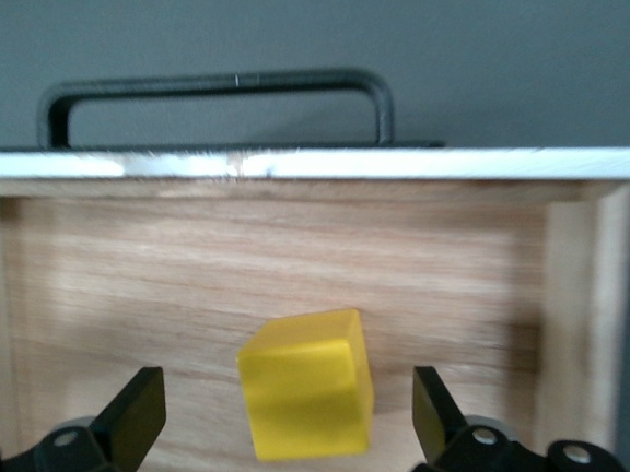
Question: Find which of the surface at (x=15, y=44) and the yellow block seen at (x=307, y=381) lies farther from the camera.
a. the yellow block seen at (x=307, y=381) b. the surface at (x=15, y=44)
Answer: b

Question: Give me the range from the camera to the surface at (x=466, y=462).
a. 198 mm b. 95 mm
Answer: b

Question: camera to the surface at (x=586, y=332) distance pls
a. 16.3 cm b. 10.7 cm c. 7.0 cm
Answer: a

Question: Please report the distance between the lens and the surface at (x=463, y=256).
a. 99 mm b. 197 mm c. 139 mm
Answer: b

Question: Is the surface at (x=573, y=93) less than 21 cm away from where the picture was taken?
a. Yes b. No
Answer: b

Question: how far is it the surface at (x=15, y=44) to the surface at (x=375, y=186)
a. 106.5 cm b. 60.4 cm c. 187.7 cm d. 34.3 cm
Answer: d

